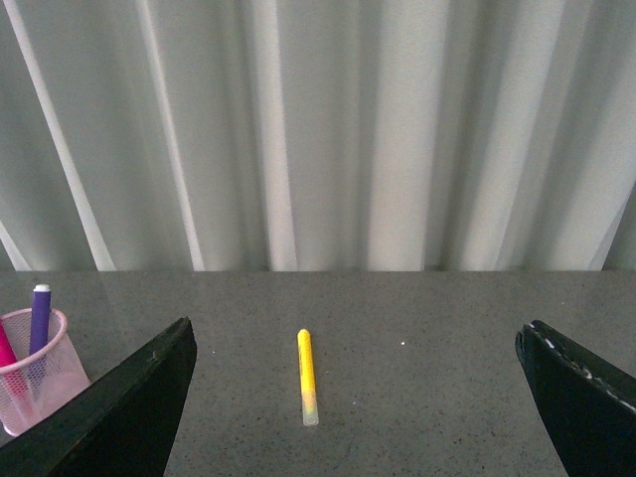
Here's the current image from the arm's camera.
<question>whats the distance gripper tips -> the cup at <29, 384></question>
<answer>approximately 0.388 m</answer>
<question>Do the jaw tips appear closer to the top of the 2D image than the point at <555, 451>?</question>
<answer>yes</answer>
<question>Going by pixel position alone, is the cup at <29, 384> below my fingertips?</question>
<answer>yes</answer>
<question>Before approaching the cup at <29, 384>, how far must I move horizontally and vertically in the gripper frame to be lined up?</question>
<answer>0.272 m left; 0.220 m down</answer>
